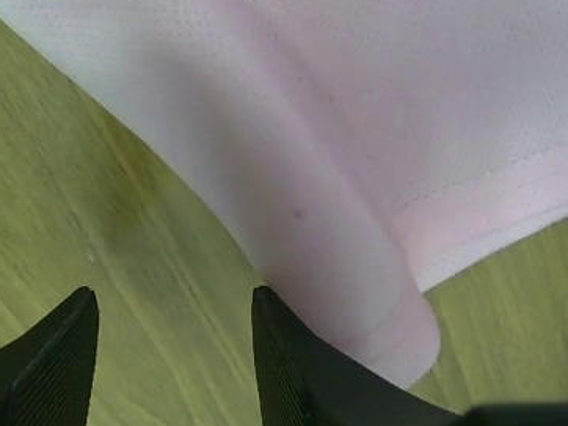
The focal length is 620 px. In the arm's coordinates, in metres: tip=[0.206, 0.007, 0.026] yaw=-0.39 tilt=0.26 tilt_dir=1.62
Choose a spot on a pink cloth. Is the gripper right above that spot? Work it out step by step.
Pink cloth: pixel (402, 51)
Spot straight below the gripper: (178, 258)
Offset right in the image ≈ 0.046 m
Offset up in the image ≈ 0.058 m
Image right, in the arm's axes = (cos(yaw), sin(yaw)) = (cos(-0.39), sin(-0.39)) = (0.925, -0.380)
Image up, in the arm's axes = (-sin(yaw), cos(yaw)) = (0.380, 0.925)
Move = offset right × image right + offset up × image up = 0.046 × (0.925, -0.380) + 0.058 × (0.380, 0.925) = (0.065, 0.036) m
Goal = tip + move = (0.206, 0.007) + (0.065, 0.036) = (0.271, 0.043) m
Distance to move = √(0.065² + 0.036²) = 0.074 m
Lined up (within 0.02 m)? 0.074 ≥ 0.02, so no
